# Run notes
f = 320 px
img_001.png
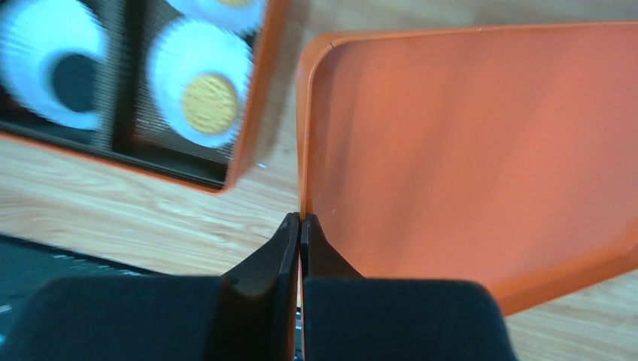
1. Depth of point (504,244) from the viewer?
~24 cm
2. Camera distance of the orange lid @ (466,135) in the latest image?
~18 cm
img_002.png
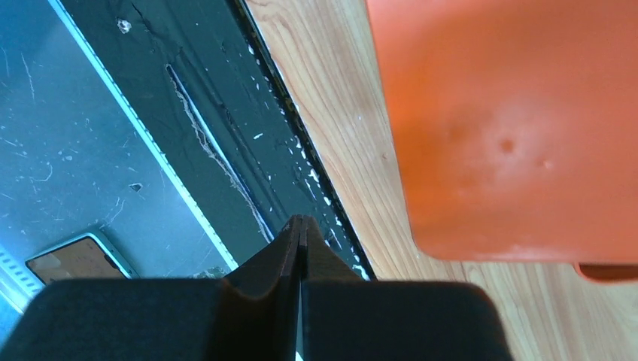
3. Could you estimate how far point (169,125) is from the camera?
~25 cm
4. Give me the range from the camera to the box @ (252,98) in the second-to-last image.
~24 cm
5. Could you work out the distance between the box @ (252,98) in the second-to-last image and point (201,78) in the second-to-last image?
~6 cm
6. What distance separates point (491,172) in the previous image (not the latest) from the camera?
~20 cm
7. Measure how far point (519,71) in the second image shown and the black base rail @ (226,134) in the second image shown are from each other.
~19 cm
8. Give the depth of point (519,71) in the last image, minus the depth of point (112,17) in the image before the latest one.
-10 cm
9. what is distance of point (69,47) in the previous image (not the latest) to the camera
~25 cm
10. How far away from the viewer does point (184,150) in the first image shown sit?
~28 cm
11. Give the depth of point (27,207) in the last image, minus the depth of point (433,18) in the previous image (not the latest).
10 cm
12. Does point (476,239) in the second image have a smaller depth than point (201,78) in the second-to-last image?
yes
